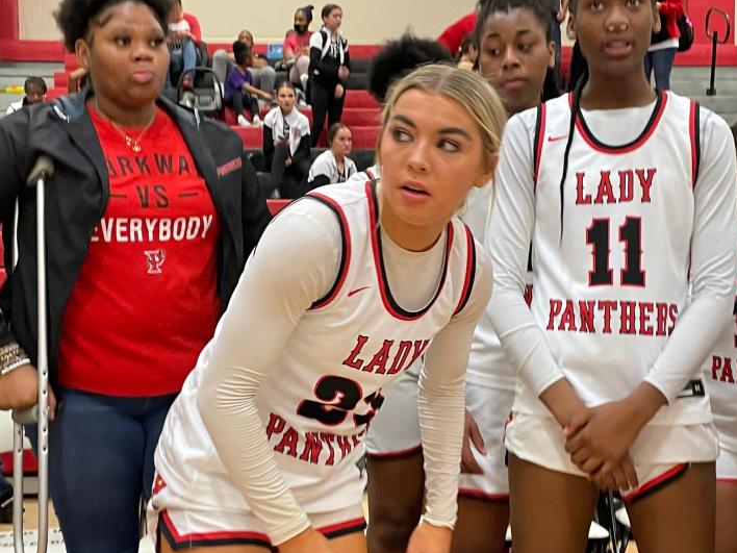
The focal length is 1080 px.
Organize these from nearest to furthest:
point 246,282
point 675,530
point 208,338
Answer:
point 246,282 → point 675,530 → point 208,338

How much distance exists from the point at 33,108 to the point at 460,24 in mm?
2015

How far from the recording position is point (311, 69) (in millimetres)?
10941

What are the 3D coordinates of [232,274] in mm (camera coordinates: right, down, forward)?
(-322, -5, 2582)

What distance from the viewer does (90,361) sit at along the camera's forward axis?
8.08ft

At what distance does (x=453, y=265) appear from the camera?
2.00 meters

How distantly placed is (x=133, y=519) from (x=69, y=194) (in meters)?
0.75

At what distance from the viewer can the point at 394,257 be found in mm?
1924

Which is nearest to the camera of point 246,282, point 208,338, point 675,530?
point 246,282

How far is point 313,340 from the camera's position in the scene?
6.27 feet

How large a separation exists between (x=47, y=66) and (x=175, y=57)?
442 centimetres

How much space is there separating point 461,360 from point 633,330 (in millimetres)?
397

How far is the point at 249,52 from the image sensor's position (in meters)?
12.5

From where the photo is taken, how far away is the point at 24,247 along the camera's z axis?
2.49m

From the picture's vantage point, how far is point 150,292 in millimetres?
2489

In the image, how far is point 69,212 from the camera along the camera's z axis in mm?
2443

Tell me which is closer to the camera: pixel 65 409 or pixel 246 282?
pixel 246 282

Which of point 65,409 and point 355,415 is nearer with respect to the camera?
point 355,415

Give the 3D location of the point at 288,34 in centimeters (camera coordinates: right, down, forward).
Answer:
(-97, -296, 1336)

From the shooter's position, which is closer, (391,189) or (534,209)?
(391,189)

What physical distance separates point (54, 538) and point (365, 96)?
9714 millimetres

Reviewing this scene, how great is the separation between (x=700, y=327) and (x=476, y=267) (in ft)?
1.76

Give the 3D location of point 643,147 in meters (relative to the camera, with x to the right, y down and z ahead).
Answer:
(0.60, -0.28, 2.32)
